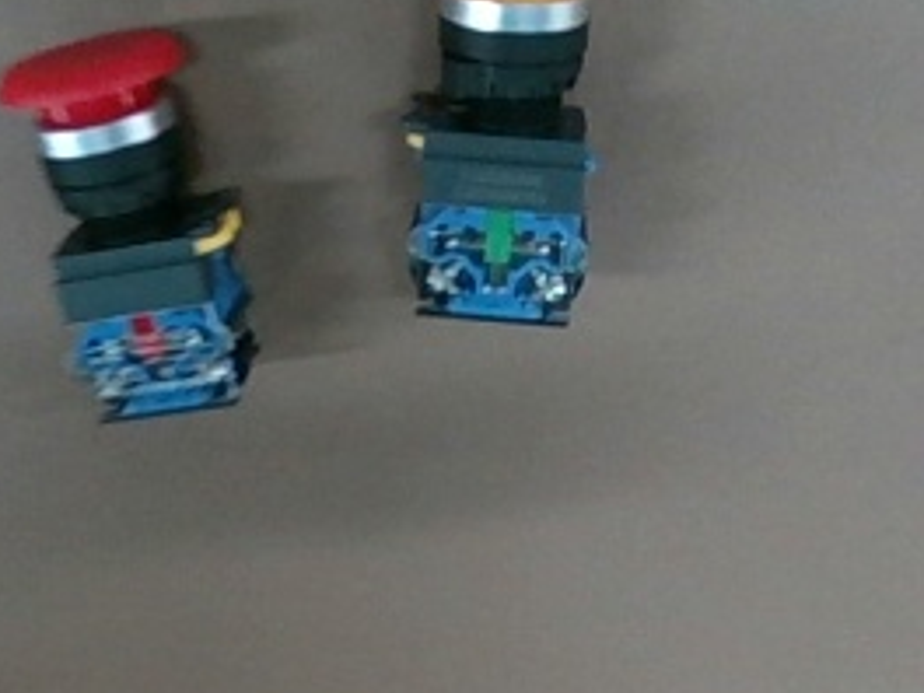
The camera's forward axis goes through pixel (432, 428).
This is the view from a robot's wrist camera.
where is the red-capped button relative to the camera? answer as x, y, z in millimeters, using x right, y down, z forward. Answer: (-66, -68, 265)
